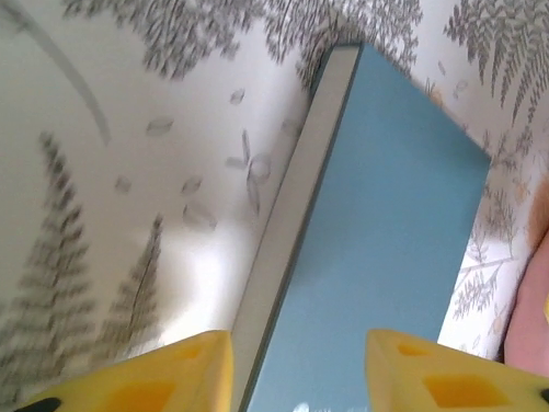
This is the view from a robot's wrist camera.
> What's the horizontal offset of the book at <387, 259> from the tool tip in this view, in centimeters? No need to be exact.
3 centimeters to the right.
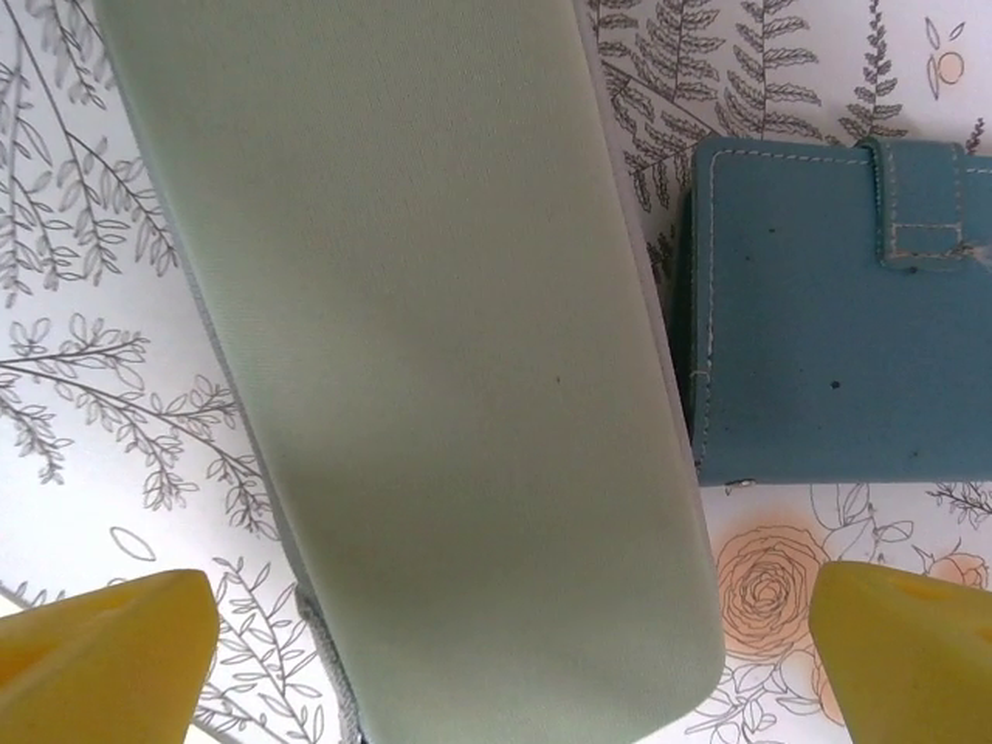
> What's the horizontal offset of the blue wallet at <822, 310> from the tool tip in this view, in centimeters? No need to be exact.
7 centimeters to the right.
